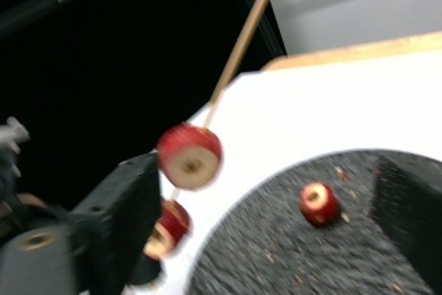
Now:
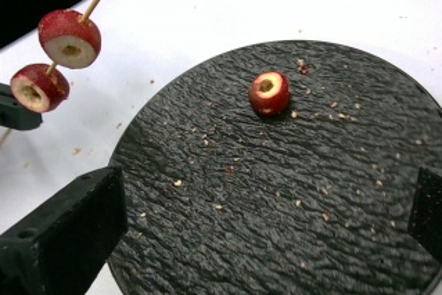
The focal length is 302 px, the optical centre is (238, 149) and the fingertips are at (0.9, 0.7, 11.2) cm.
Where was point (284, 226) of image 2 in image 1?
out of view
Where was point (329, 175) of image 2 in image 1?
[396, 270]
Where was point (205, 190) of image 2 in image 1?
out of view
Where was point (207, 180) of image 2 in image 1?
out of view
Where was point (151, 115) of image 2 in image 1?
[217, 241]
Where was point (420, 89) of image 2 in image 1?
out of view
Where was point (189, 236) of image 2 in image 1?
out of view
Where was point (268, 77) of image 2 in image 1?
[312, 188]
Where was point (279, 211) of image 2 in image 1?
out of view
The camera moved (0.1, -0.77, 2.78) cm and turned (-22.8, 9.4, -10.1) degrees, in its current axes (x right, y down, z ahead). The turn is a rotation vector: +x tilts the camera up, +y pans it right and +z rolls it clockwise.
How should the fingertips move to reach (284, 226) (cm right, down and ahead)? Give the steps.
Match in image 1: out of view, so can't triangulate
Depth ≈ 16.5 cm
Right of the camera = (x − centre x) × depth / focal length = (284 − 238) × 16.5 / 302 = 2.5 cm
Down from the camera = (y − centre y) × depth / focal length = (226 − 149) × 16.5 / 302 = 4.2 cm
From the fingertips = (right, down, depth) − fingertips = (2.5, 4.2, 16.5) − (0.9, 0.7, 11.2) = (1.6, 3.5, 5.3) cm
Between the fingers? no
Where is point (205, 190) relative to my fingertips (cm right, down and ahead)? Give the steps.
Match in image 1: out of view, so can't triangulate
Depth ≈ 19.1 cm
Right of the camera = (x − centre x) × depth / focal length = (205 − 238) × 19.1 / 302 = -2.1 cm
Down from the camera = (y − centre y) × depth / focal length = (190 − 149) × 19.1 / 302 = 2.6 cm
From the fingertips = (right, down, depth) − fingertips = (-2.1, 2.6, 19.1) − (0.9, 0.7, 11.2) = (-3.0, 1.9, 7.9) cm
Between the fingers? no
